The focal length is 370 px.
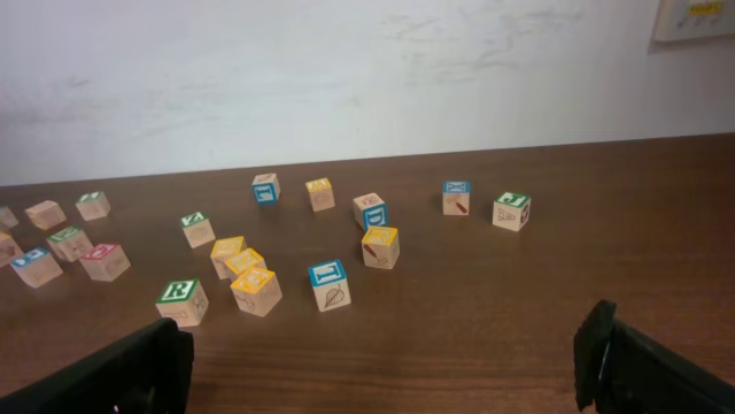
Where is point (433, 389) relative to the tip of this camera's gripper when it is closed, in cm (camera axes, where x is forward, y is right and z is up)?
(16.8, 4.9, -9.5)

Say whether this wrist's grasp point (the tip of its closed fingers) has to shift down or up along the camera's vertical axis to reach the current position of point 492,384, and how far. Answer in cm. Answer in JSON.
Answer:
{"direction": "down", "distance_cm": 9.1}

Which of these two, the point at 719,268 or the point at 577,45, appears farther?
the point at 577,45

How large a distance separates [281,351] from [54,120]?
65.9 cm

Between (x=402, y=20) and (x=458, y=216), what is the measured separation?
0.971 ft

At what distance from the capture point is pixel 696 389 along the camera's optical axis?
0.060m

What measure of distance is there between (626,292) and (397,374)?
0.212 meters

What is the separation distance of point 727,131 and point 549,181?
1.072ft

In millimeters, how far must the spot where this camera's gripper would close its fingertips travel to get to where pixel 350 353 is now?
219

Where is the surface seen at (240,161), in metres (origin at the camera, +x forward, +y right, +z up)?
(0.667, -0.221, 0.079)

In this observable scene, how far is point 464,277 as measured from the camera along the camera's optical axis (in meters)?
0.359

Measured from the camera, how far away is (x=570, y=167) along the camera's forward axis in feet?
1.733

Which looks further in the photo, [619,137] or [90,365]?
[619,137]

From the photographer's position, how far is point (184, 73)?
595 millimetres

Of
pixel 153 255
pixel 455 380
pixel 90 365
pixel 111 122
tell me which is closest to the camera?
pixel 90 365

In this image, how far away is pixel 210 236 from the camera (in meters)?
0.469

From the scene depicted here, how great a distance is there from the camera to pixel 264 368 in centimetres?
29.3

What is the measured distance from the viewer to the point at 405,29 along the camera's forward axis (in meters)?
0.536

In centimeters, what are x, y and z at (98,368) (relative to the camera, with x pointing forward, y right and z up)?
(6.5, -4.7, -2.9)

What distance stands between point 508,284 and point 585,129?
37.9 cm

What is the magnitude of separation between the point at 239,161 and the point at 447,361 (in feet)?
1.705

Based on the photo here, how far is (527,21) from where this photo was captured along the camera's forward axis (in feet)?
1.696

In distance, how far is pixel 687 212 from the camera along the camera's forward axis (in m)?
0.409

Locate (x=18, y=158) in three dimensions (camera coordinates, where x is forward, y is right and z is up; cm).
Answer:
(70.6, -66.0, 9.1)

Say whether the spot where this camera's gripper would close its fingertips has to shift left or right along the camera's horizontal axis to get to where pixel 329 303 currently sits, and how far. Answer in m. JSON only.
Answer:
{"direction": "left", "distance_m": 0.032}

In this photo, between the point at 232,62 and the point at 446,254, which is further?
the point at 232,62

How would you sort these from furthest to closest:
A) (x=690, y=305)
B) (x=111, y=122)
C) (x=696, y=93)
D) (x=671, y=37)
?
(x=111, y=122) → (x=696, y=93) → (x=671, y=37) → (x=690, y=305)
